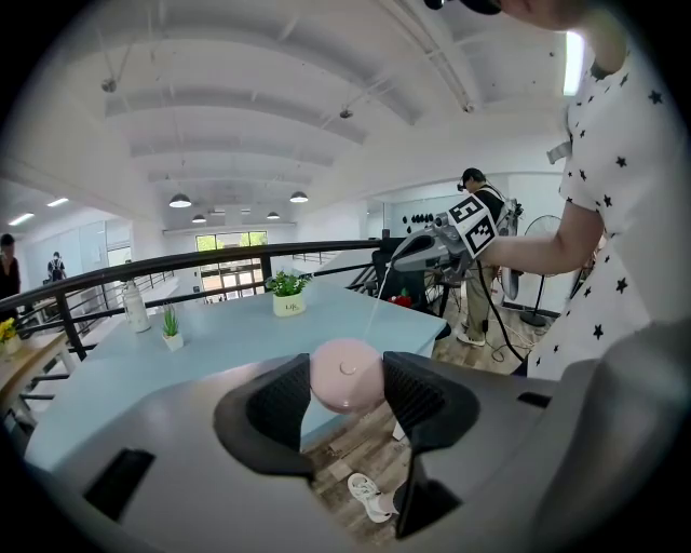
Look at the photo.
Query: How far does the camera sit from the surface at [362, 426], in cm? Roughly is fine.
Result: Depth: 76 cm.
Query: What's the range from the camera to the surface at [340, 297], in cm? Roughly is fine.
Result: I'd say 78 cm.
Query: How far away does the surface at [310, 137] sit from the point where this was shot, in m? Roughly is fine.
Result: It's roughly 3.14 m from the lens.
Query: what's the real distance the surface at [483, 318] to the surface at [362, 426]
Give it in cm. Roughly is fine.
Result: Straight line: 144 cm.
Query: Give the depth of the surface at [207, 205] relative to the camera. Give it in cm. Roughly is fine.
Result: 433 cm from the camera.
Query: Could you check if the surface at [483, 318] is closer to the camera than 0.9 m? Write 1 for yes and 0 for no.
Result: 0
